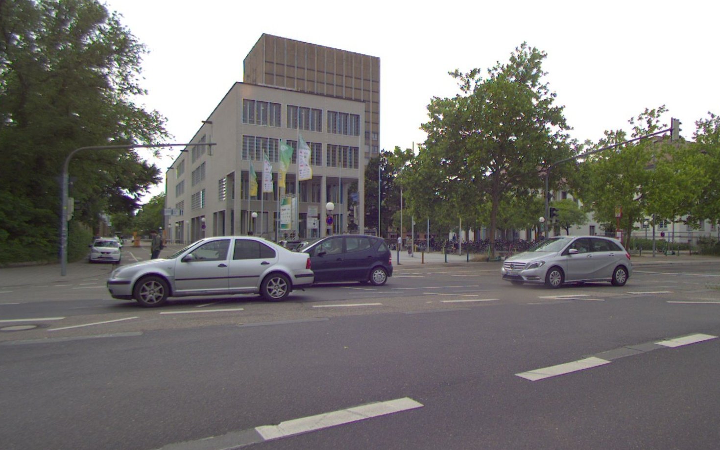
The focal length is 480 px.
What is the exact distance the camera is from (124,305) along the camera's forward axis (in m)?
9.84

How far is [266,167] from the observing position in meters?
48.3

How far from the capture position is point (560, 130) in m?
26.6

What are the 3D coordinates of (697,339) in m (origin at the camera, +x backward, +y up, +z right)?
(-6.69, -1.58, 4.85)

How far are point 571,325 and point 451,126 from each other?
69.5 ft

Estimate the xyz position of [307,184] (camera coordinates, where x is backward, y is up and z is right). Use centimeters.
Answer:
(-6734, 536, -726)

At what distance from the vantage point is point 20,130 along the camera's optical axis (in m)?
23.7

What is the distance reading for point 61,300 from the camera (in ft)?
35.5

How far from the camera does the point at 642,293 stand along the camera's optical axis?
38.2ft

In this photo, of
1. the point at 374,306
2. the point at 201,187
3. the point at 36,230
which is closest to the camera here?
the point at 374,306

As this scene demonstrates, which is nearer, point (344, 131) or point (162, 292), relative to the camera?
point (162, 292)

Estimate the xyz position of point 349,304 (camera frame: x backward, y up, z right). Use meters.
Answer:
(-9.65, -1.53, -0.20)

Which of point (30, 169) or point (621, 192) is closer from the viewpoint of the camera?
point (30, 169)

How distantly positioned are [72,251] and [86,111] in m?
11.6

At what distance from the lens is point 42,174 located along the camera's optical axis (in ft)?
94.5

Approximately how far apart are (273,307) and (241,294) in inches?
108

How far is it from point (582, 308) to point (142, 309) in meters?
8.40

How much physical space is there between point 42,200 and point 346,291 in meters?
22.9

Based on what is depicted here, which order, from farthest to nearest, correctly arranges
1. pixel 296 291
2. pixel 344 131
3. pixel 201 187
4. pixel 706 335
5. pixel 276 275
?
pixel 201 187 → pixel 344 131 → pixel 296 291 → pixel 276 275 → pixel 706 335

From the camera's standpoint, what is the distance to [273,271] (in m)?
10.8

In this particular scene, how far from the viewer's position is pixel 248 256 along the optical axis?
10711 mm

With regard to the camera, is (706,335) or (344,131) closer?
(706,335)

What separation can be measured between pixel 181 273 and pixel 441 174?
64.8 feet
